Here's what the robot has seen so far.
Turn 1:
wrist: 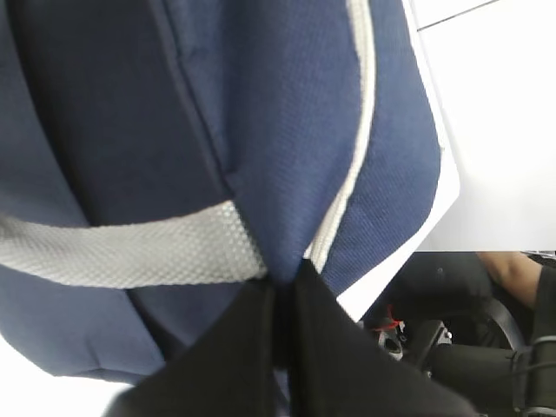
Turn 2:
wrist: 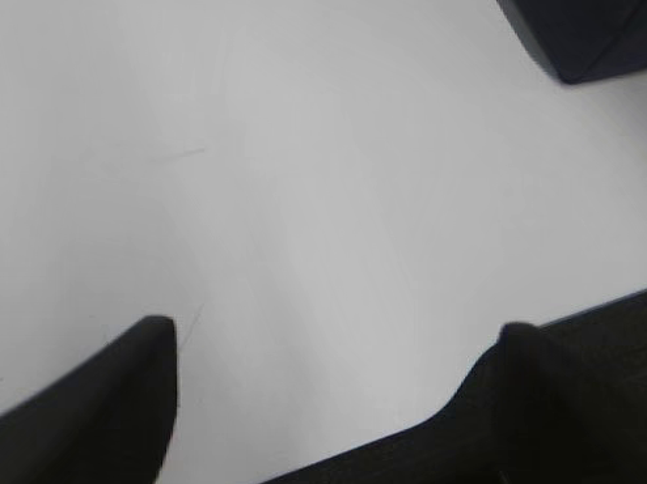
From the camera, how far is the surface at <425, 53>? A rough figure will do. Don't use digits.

Four hundred sixteen millimetres

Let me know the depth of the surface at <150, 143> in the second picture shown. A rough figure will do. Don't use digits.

Three hundred ninety-four millimetres

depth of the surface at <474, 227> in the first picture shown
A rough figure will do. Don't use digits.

Seven hundred ninety-eight millimetres

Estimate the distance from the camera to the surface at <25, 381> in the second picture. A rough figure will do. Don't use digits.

Three hundred forty-two millimetres

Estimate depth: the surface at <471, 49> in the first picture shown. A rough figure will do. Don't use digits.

Six hundred seventy-nine millimetres

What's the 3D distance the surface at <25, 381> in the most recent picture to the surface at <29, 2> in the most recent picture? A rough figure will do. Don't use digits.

Two hundred fifty-seven millimetres

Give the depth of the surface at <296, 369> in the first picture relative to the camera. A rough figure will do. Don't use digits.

Ninety-two millimetres

